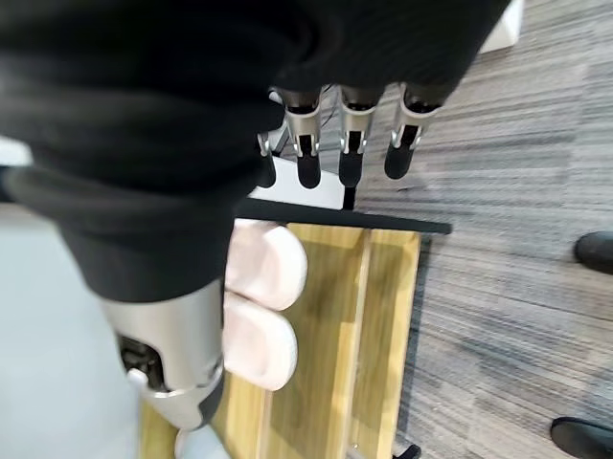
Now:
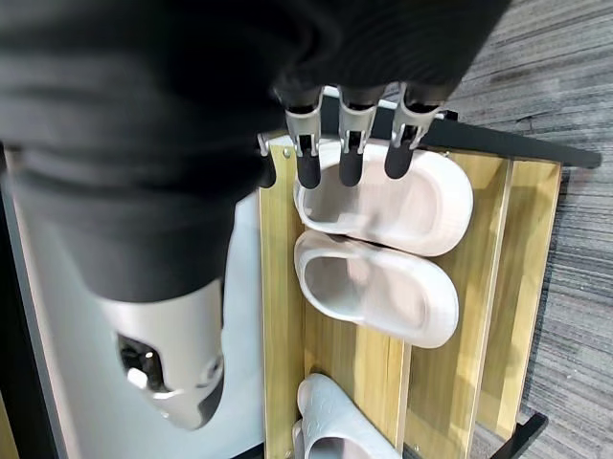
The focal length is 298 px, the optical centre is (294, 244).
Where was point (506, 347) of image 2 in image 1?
[383, 384]
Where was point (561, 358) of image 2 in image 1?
[429, 392]
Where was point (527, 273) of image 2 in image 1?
[397, 318]
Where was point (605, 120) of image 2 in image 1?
[456, 198]
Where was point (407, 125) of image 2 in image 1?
on the gripper
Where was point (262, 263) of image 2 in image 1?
hidden
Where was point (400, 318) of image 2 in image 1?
[255, 362]
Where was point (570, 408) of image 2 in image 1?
[437, 439]
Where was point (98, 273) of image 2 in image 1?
on the gripper
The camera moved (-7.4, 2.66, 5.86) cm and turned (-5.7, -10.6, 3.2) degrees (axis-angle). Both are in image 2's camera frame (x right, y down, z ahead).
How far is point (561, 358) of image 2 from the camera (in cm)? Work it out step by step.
Match in image 1: (429, 392)
Lens distortion: small
With the camera's turn undone = (429, 392) rotated by (5.7, 10.6, -3.2) degrees = (502, 361)
Parallax in x = 502 - 561 = -59 px
Pixels from centre = 502 - 294 = 208 px
Depth = (focal length × move right - pixels from centre × move ahead) / parallax = (298 × (-7.4) - 208 × 5.86) / (-59) = (-2205.2 - 1218.88) / (-59) = -3424.08 / (-59) = 58.0 cm
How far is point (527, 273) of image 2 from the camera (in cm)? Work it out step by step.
Match in image 1: (397, 318)
Lens distortion: small
With the camera's turn undone = (397, 318) rotated by (5.7, 10.6, -3.2) degrees = (465, 284)
Parallax in x = 465 - 527 = -62 px
Pixels from centre = 465 - 294 = 171 px
Depth = (focal length × move right - pixels from centre × move ahead) / parallax = (298 × (-7.4) - 171 × 5.86) / (-62) = (-2205.2 - 1002.06) / (-62) = -3207.26 / (-62) = 51.7 cm
